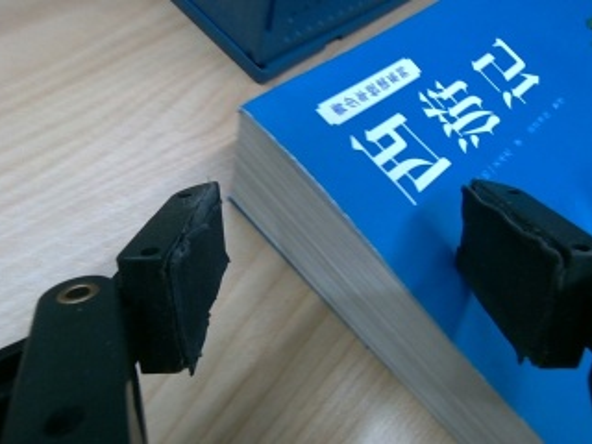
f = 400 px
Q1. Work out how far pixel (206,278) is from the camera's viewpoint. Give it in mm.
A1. ~87mm

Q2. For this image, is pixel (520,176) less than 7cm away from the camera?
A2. no

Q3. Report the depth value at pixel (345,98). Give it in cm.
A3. ~10.9cm

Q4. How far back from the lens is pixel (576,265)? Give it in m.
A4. ~0.065m

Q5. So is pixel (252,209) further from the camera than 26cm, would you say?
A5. no

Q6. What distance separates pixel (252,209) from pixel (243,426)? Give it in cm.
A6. ~6.5cm

